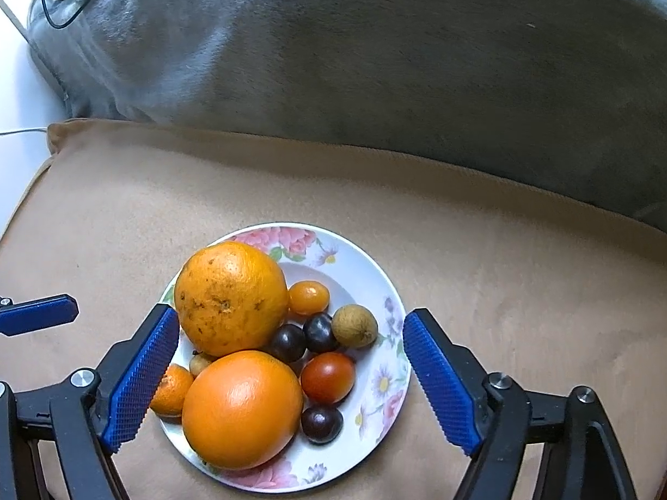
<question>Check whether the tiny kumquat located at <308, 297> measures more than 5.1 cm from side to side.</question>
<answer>No.</answer>
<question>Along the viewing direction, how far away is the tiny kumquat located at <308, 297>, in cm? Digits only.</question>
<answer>20.7</answer>
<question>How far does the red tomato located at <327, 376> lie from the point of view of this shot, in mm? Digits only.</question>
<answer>174</answer>
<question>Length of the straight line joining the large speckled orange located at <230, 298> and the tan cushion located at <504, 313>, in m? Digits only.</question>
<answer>0.185</answer>
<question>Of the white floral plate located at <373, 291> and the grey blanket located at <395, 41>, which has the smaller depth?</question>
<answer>grey blanket</answer>
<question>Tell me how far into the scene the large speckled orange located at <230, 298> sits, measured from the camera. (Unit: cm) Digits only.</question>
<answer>18.9</answer>
